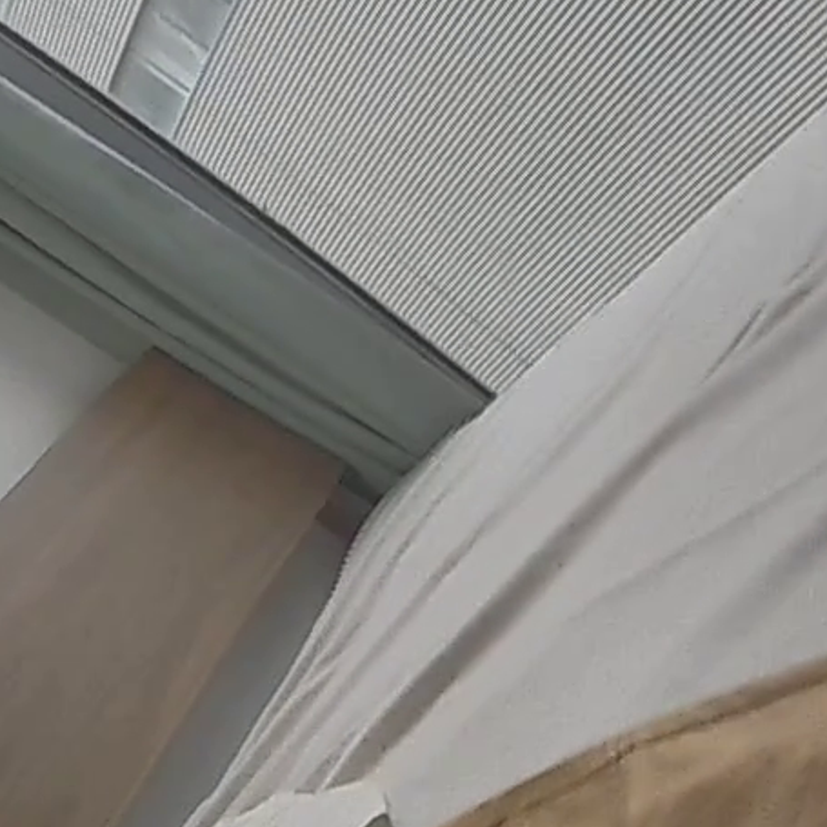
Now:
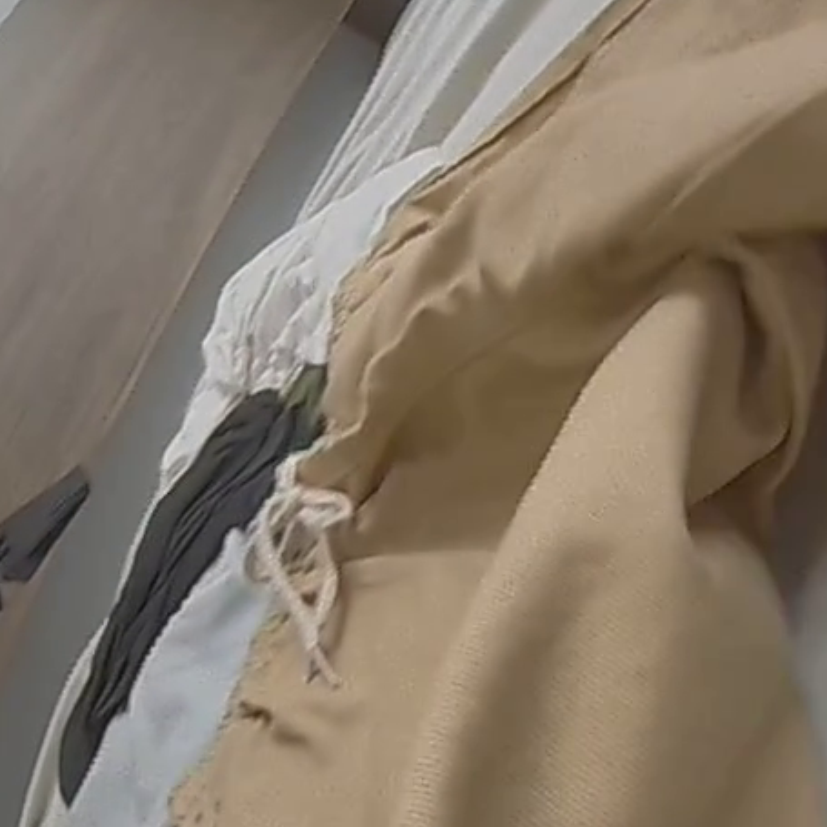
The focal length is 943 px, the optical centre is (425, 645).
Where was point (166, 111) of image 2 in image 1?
[141, 606]
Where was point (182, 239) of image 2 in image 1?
[144, 734]
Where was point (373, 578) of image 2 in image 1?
out of view
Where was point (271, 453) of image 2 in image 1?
out of view
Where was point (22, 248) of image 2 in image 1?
out of view
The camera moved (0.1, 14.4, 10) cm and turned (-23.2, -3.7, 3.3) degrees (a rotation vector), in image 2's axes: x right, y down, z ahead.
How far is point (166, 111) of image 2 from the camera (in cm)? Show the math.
In image 1: (141, 606)
Lens distortion: too large to triangulate
Depth by eye ~ 110.4 cm
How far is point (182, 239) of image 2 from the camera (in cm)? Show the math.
In image 1: (144, 734)
Lens distortion: too large to triangulate
Depth by eye ~ 110.2 cm
